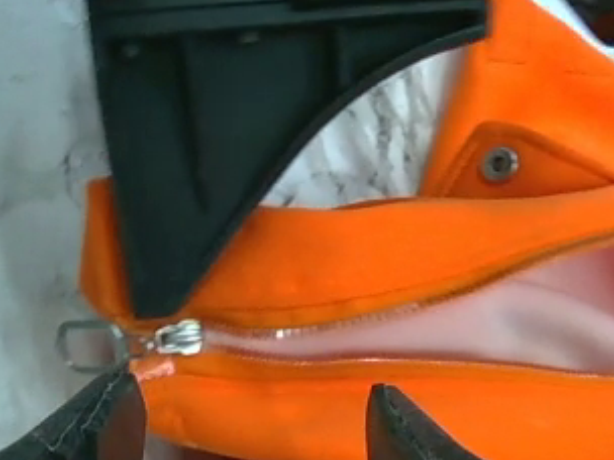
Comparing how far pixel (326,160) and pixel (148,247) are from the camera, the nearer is pixel (148,247).
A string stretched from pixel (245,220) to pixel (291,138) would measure 1 inch.
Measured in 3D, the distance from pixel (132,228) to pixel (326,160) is 7 inches.
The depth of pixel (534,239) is 9 inches.
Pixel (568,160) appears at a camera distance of 12 inches.
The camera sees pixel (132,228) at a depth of 8 inches.
